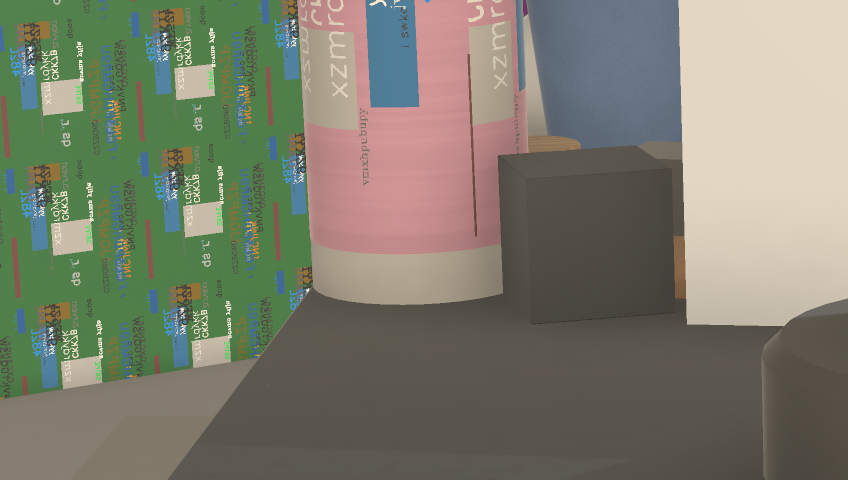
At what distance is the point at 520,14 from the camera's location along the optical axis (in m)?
0.80

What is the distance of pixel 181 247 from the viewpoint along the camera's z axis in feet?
14.97

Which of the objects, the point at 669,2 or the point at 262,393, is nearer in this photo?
the point at 262,393

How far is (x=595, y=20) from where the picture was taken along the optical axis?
3.050ft

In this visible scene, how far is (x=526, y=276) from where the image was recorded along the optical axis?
2.499 ft

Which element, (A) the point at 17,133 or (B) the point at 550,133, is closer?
(B) the point at 550,133

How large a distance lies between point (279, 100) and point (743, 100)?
12.741 feet

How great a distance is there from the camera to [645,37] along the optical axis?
3.050 ft

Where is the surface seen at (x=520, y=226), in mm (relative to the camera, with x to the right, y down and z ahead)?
(27, -4, 765)

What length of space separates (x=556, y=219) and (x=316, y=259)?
89mm

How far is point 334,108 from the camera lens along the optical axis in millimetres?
789

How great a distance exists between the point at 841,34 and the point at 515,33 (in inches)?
4.32

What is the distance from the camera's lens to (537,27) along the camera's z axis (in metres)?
0.95

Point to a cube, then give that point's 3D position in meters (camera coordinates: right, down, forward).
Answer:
(587, 234), at (0.045, -0.002, 0.758)

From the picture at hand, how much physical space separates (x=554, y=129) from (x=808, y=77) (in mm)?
234

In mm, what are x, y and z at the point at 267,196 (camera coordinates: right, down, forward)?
(-265, -74, 4619)

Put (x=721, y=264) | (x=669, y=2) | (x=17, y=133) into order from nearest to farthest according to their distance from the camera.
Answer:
(x=721, y=264)
(x=669, y=2)
(x=17, y=133)

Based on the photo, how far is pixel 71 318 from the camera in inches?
176.86
